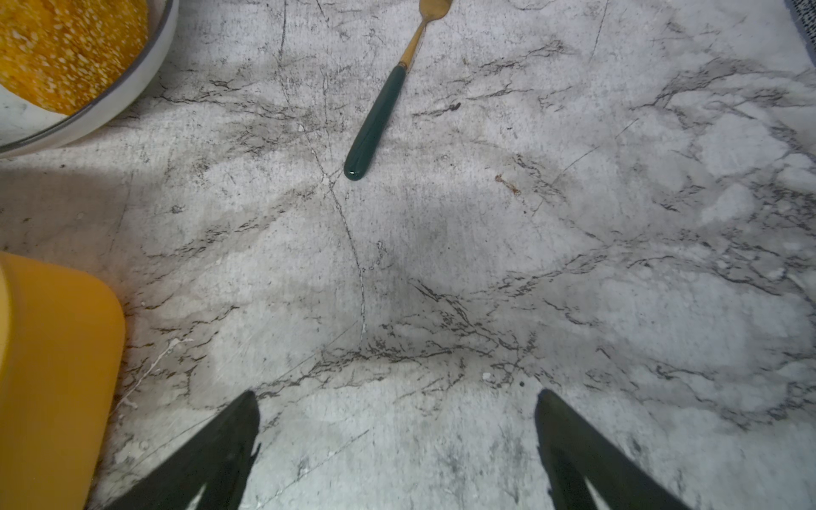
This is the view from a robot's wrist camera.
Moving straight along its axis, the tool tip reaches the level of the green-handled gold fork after 0.14 m.
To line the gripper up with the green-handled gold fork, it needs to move 0.02 m left.
